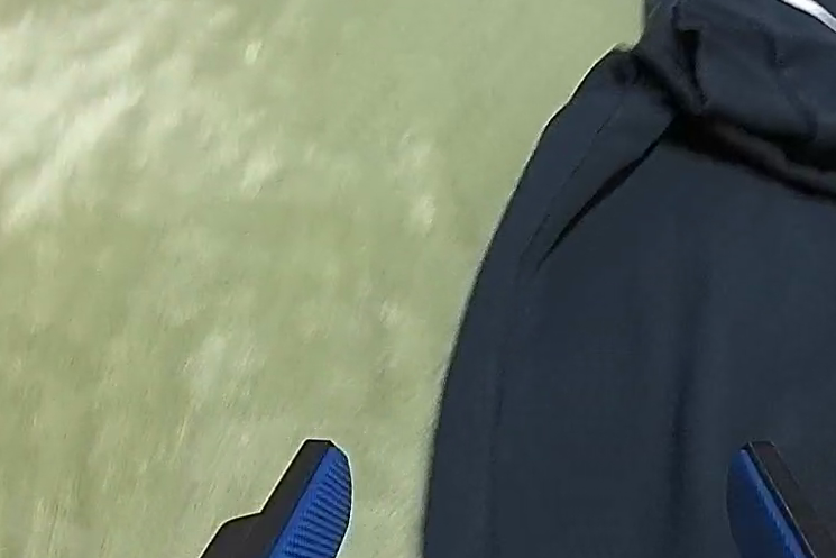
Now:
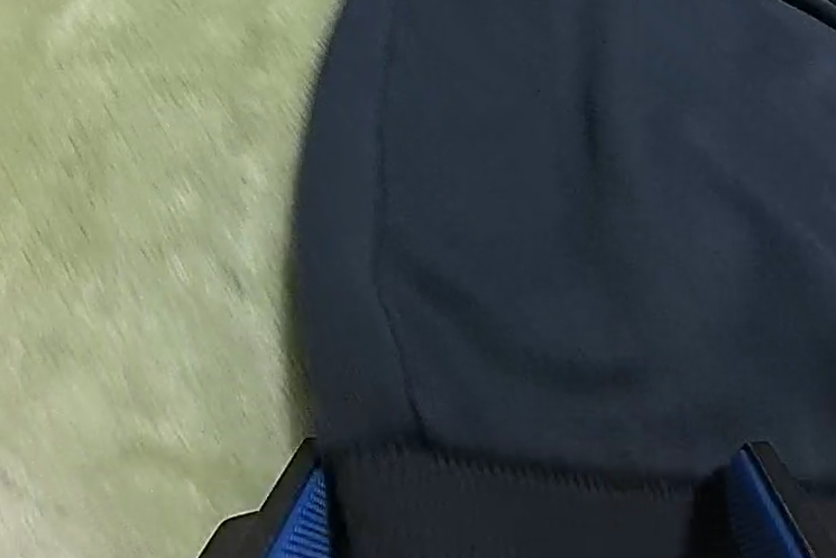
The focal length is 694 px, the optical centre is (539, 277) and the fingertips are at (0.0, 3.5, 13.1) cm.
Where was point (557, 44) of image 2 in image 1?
[657, 360]
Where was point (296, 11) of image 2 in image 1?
[414, 355]
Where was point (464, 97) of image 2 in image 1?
[567, 447]
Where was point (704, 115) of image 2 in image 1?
[792, 402]
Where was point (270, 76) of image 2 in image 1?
[394, 437]
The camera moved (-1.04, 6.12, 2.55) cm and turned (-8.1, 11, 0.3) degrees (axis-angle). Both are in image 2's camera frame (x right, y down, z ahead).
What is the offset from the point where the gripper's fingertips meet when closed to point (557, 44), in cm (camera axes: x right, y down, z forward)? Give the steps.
In image 1: (657, 360)
Lens distortion: small
With the camera's turn undone = (657, 360) rotated by (8.1, -11, -0.3) degrees = (522, 260)
Disparity in y = 260 − 44 = 216 px
Pixels from centre = 260 − 277 = -17 px
Depth = (focal length × move down − pixels from centre × move ahead) ÷ disparity = (694 × 6.12 − (-17) × 2.55) ÷ 216 = (4247.28 − (-43.35)) ÷ 216 = 4290.63 ÷ 216 = 19.9 cm
Right of the camera ≈ 0.5 cm
Down from the camera ≈ -7.0 cm
Offset = (right, down, depth) − fingertips = (0.5, -7.0, 19.9) − (0.0, 3.5, 13.1) = (0.5, -10.5, 6.8) cm
Would closing now pinch that exact spot? no
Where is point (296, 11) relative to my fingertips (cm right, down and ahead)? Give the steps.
In image 1: (414, 355)
Lens distortion: too large to triangulate
Estimated depth ≈ 15.8 cm
Right of the camera ≈ -6.1 cm
Down from the camera ≈ -6.7 cm
Offset = (right, down, depth) − fingertips = (-6.1, -6.7, 15.8) − (0.0, 3.5, 13.1) = (-6.1, -10.2, 2.7) cm
Would closing now pinch that exact spot? no
